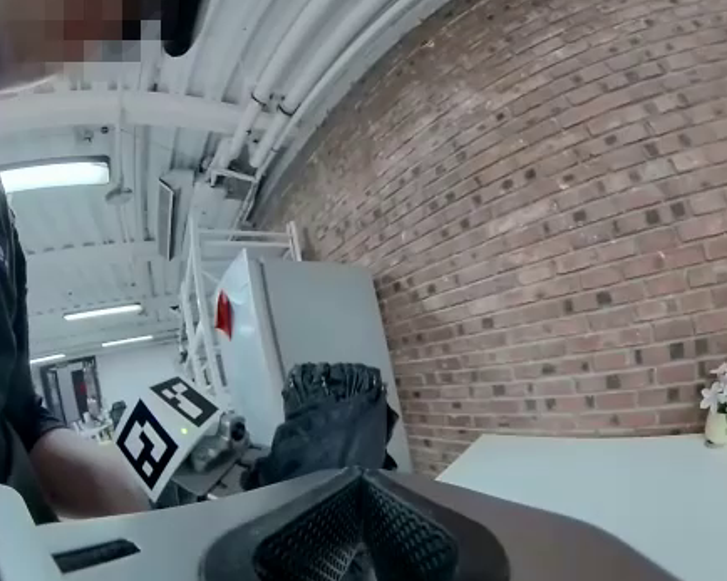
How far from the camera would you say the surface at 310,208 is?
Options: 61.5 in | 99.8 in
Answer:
61.5 in
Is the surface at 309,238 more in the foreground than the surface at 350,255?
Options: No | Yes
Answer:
No
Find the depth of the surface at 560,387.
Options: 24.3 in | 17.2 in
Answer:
24.3 in
